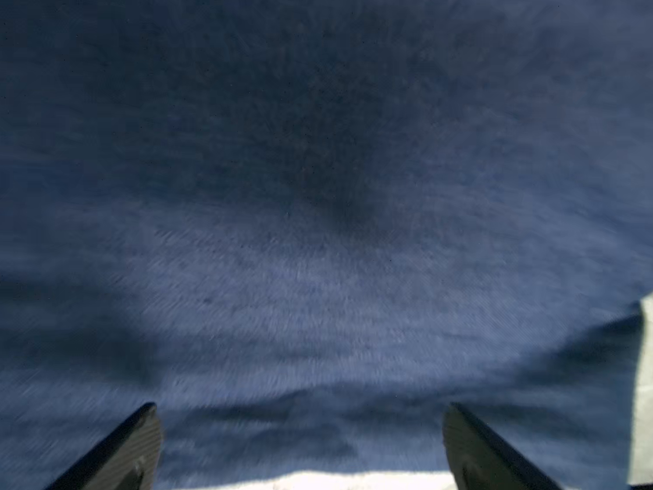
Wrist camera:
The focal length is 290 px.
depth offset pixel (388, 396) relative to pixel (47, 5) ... 75 mm.
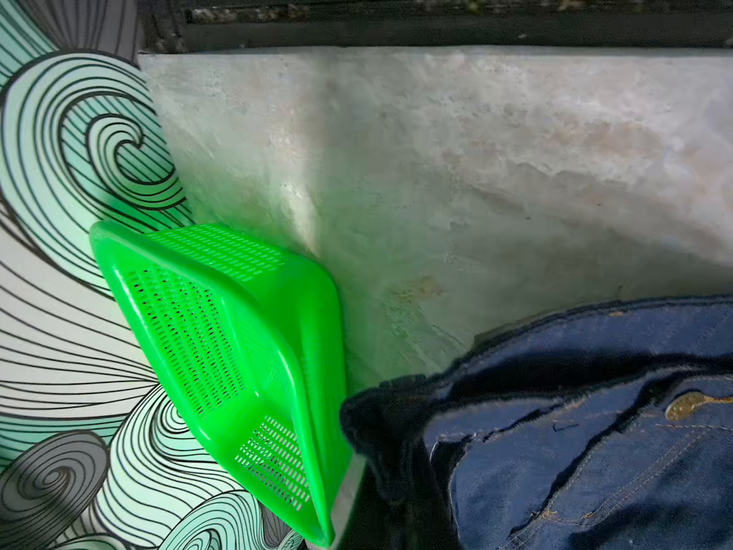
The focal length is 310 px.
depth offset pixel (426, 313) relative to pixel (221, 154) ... -54 mm.
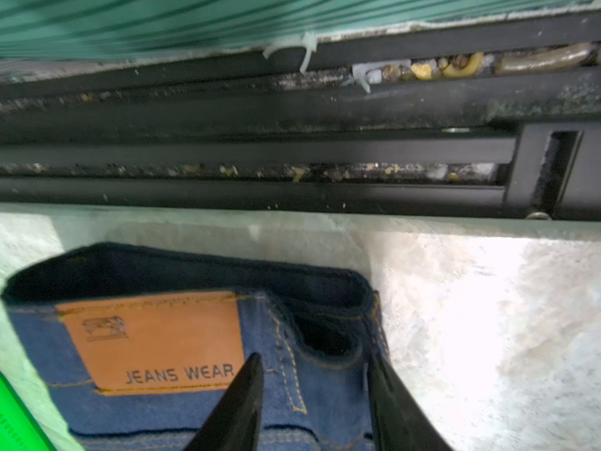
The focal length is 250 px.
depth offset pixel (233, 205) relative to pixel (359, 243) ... 30 mm.
